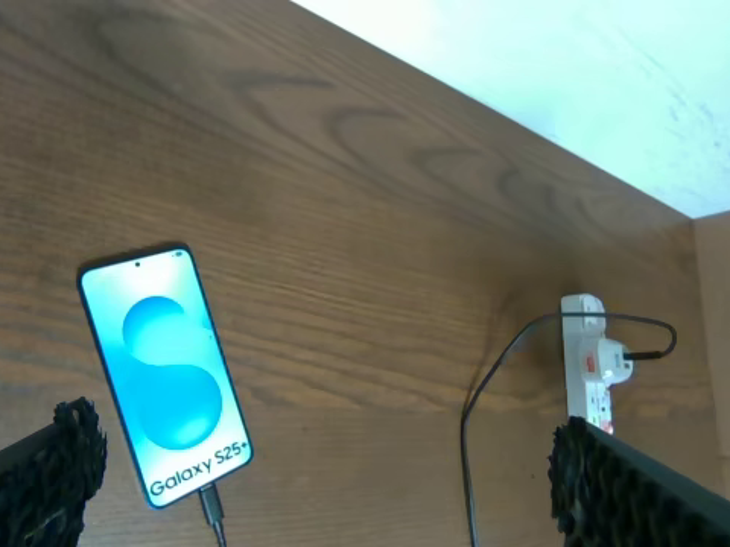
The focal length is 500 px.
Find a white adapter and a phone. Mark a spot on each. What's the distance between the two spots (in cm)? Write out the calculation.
White adapter: at (599, 366), depth ≈ 53.6 cm
Phone: at (139, 287), depth ≈ 31.8 cm
Gap in the image plane ≈ 42.9 cm
Depth gap = 53.6 - 31.8 = 21.8 cm
Distance = sqrt(gap in the image plane^2 + depth gap^2) = sqrt(42.9^2 + 21.8^2) = 48.1 cm
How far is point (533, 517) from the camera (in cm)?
51.2
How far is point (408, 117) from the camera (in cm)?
50.0
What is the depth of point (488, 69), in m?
0.516
